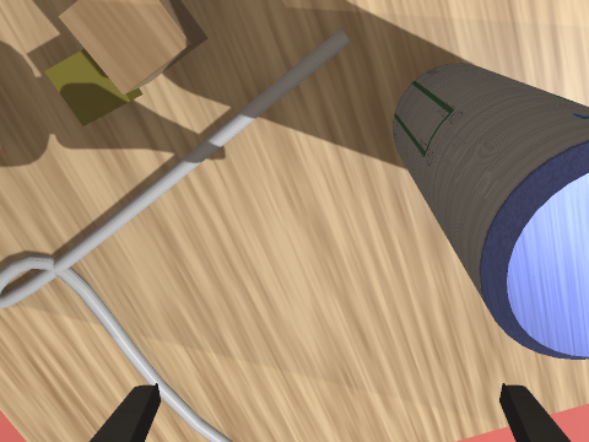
Q1. depth of the can at (563,211)
Give it in inches.
A1. 3.6

Q2. Less than 20 in from the camera: is that where the block at (87,87) is? Answer yes or no.
A2. Yes.

Q3. Compute the norm of the vector from the cube at (134,37) to pixel (225,268). Give it in inches.
A3. 4.6

